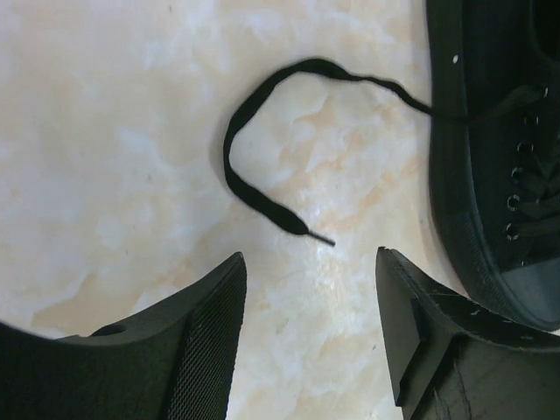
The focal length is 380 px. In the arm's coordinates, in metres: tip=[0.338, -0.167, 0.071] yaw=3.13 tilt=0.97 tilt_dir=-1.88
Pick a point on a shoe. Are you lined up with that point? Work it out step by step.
Shoe: at (501, 41)
Where the gripper would land if lowered straight down: (274, 250)
Offset right in the image: about 0.115 m
Offset up in the image: about 0.114 m
Image right, in the arm's axes = (cos(yaw), sin(yaw)) = (cos(3.13), sin(3.13)) = (-1.000, 0.012)
Image up, in the arm's axes = (-sin(yaw), cos(yaw)) = (-0.012, -1.000)
Move = offset right * image right + offset up * image up = 0.115 * (-1.000, 0.012) + 0.114 * (-0.012, -1.000) = (-0.116, -0.113) m
Target = tip + move = (0.338, -0.167) + (-0.116, -0.113) = (0.222, -0.280) m
Length of the move = sqrt((-0.116)^2 + (-0.113)^2) = 0.162 m
Lined up (within 0.02 m)? 0.162 >= 0.02, so no
